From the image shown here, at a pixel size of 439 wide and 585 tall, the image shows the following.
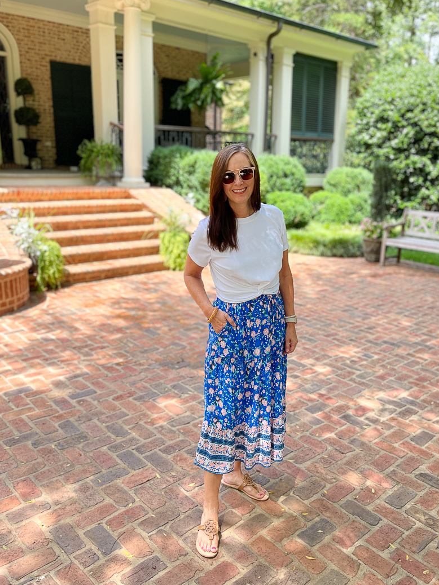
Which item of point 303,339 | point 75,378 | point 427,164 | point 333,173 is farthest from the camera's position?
point 333,173

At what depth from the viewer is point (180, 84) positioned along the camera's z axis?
1343 centimetres

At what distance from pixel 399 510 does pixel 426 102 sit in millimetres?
10045

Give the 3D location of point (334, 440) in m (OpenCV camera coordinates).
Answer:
(0.73, 0.94, 3.21)

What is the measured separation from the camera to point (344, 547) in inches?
91.2

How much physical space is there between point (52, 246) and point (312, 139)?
921 cm

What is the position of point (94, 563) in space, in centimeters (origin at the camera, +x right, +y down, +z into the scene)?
(-54, 118, 220)

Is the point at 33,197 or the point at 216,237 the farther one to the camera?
the point at 33,197

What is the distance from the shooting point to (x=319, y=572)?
217cm

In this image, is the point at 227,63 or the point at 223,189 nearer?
the point at 223,189

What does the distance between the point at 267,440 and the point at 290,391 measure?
60.1 inches

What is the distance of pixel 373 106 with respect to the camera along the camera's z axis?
37.6ft

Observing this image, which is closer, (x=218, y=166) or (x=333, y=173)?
(x=218, y=166)

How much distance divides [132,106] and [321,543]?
8.17 metres

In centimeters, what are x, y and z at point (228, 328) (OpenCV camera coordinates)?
(4, 16, 223)

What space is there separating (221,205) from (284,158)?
31.5ft

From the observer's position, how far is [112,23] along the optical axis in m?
9.15

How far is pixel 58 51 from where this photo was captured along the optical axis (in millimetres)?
11171

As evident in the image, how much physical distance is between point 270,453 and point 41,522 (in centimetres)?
116

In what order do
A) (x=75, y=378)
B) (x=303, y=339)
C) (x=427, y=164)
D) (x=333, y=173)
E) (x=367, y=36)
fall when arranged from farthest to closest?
(x=367, y=36) → (x=333, y=173) → (x=427, y=164) → (x=303, y=339) → (x=75, y=378)

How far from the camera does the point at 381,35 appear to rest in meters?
19.8

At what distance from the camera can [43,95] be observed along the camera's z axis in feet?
36.9

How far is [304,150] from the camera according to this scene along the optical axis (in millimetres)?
13500
